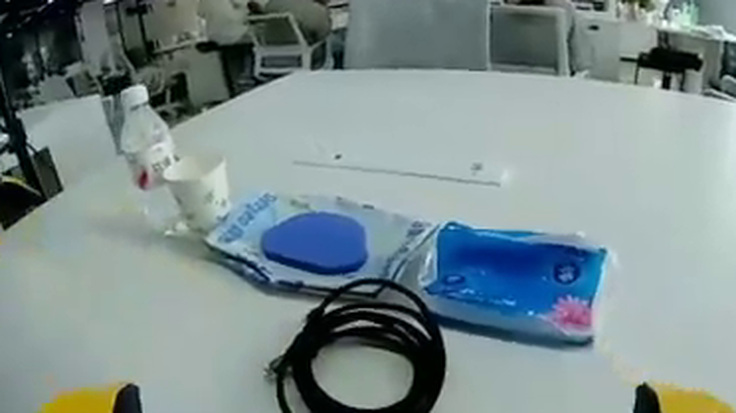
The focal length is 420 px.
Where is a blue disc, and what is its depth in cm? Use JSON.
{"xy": [317, 242], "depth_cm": 39.9}
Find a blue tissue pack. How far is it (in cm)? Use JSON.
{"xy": [525, 285], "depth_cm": 30.4}
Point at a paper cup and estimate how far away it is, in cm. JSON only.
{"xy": [198, 188], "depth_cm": 40.6}
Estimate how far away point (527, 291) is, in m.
0.299
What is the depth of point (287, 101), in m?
0.955
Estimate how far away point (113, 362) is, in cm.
29.5
